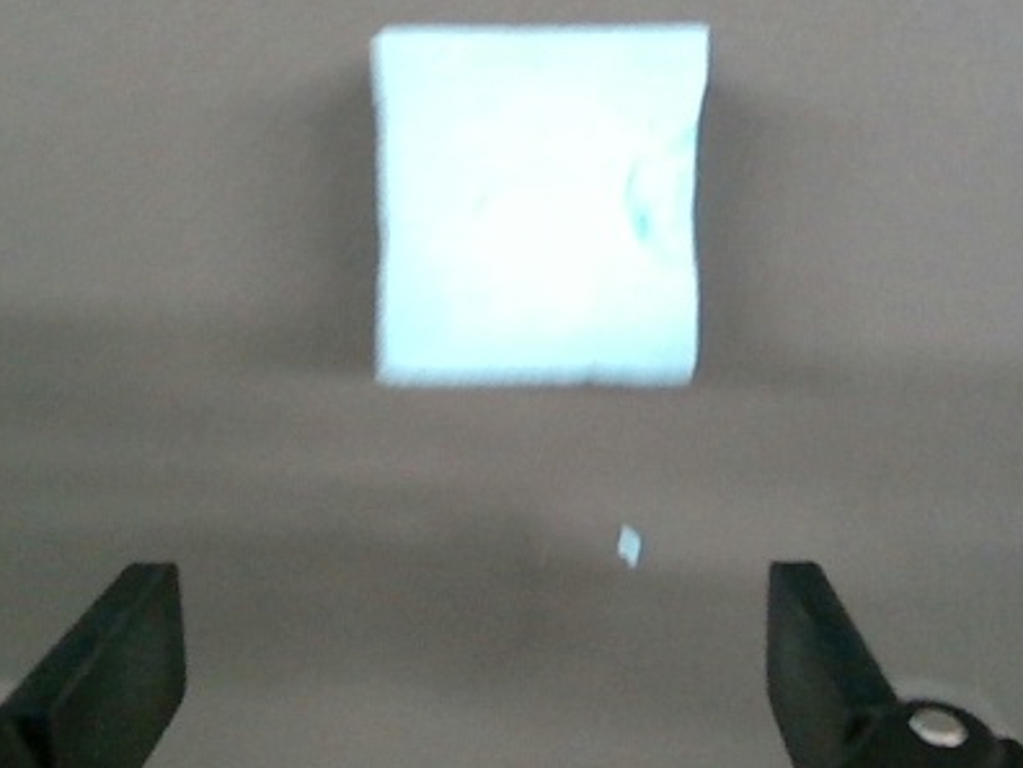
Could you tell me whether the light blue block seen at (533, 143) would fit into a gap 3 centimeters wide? nope
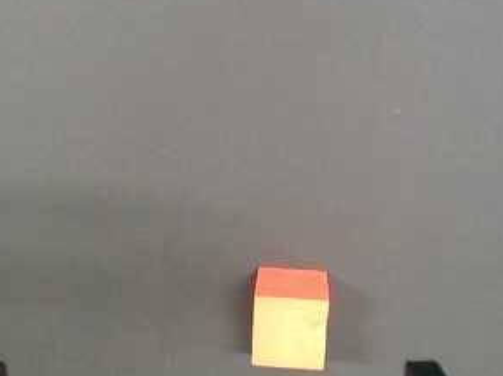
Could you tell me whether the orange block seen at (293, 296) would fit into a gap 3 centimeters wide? nope
